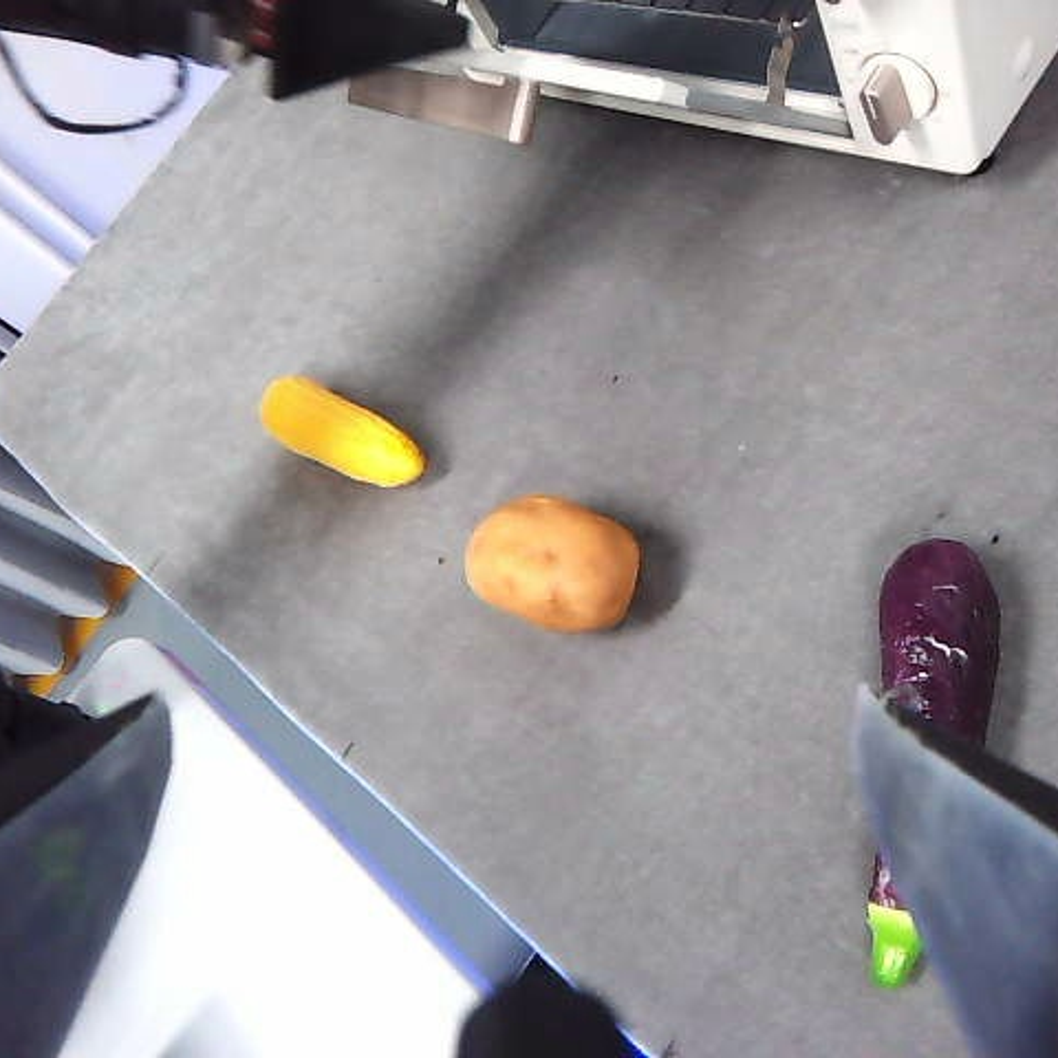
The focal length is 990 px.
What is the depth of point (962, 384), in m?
0.460
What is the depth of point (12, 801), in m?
0.084
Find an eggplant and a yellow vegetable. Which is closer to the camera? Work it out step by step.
Eggplant: pixel (937, 611), depth ≈ 38.3 cm
Yellow vegetable: pixel (320, 424), depth ≈ 59.0 cm
Compare the depths: 38.3 < 59.0
Closer: eggplant
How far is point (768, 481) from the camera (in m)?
0.485
